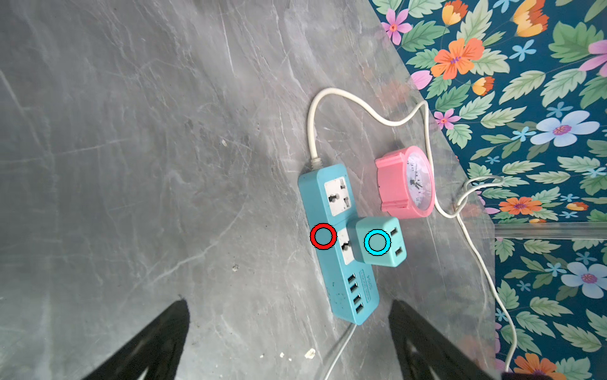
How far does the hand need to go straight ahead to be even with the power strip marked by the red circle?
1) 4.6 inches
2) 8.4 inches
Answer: 1)
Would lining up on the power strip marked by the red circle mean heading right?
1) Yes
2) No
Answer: 1)
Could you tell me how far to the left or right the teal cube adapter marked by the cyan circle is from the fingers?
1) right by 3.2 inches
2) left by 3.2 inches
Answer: 1)
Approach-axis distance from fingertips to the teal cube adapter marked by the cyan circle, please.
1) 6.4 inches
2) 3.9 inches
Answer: 2)
